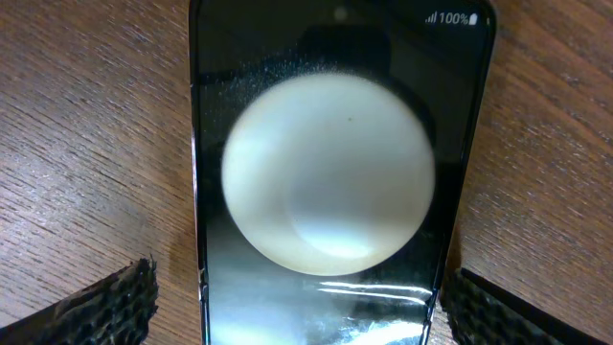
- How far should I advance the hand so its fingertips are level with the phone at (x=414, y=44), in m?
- 0.015 meters
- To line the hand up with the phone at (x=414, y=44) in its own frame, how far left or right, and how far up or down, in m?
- right: 0.028 meters, up: 0.067 meters
